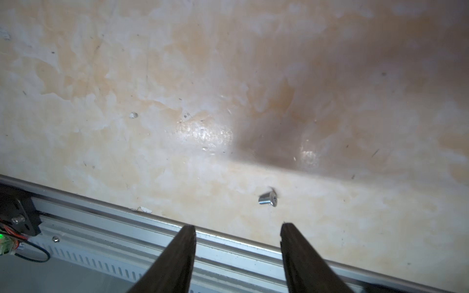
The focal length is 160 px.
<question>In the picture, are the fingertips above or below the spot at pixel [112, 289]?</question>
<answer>In the picture, the fingertips are above the spot at pixel [112, 289].</answer>
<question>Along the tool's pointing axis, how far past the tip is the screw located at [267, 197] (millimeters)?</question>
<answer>Around 50 mm forward.</answer>
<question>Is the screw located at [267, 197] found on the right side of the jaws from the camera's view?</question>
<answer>Yes.</answer>
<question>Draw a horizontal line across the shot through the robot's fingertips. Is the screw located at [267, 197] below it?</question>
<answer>No.</answer>
